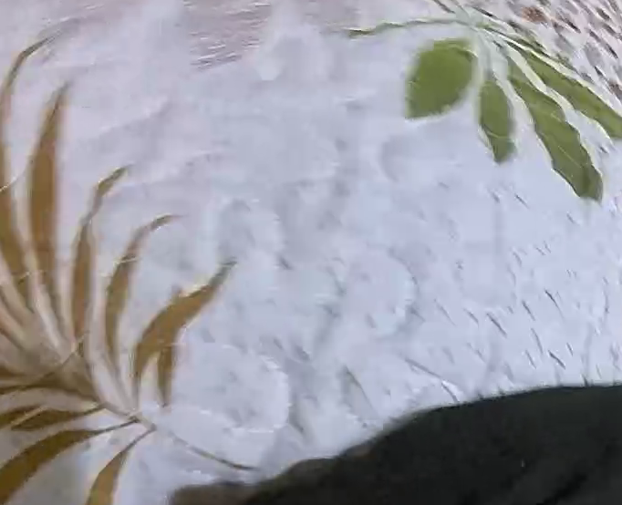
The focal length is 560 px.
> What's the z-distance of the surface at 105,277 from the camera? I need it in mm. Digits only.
113
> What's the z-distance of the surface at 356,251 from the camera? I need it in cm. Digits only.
13.9
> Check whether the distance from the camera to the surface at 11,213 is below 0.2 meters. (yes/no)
Yes.
